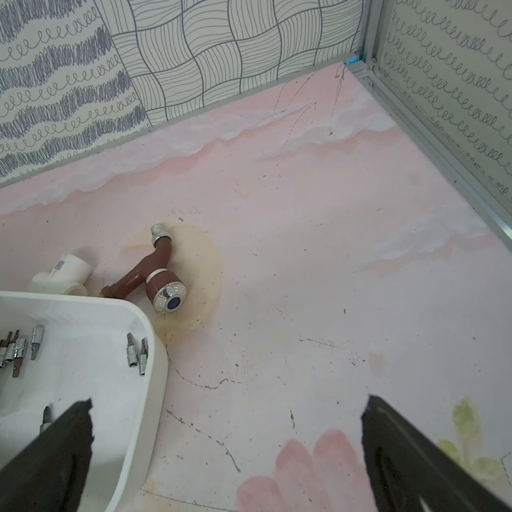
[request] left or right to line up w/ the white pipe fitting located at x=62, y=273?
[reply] Left
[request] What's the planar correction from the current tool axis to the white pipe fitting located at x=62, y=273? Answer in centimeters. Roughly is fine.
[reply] Left: 19 centimetres, down: 8 centimetres
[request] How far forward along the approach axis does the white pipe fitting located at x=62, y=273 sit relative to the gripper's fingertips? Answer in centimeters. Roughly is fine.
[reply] Approximately 22 centimetres
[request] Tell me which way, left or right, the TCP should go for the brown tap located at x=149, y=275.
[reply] Left
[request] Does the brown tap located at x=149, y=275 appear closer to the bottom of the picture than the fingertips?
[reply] No
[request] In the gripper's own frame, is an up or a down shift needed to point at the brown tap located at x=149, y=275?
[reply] Down
